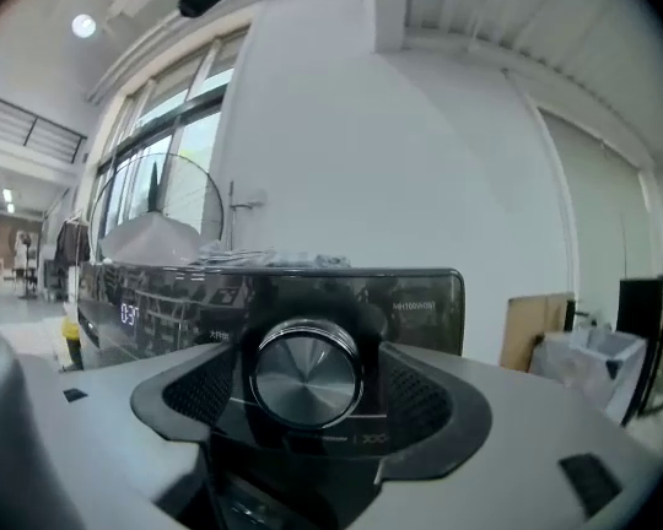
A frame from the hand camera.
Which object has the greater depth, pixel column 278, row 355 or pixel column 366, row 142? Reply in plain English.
I think pixel column 366, row 142.
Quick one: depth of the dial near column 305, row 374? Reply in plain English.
Maybe 0.090 m.
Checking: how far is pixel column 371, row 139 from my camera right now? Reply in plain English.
Estimated at 0.851 m.
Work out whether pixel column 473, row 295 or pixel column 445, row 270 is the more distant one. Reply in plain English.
The farther one is pixel column 473, row 295.
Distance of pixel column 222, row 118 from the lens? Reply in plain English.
It's 0.921 m away.
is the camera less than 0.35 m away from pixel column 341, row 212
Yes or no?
No
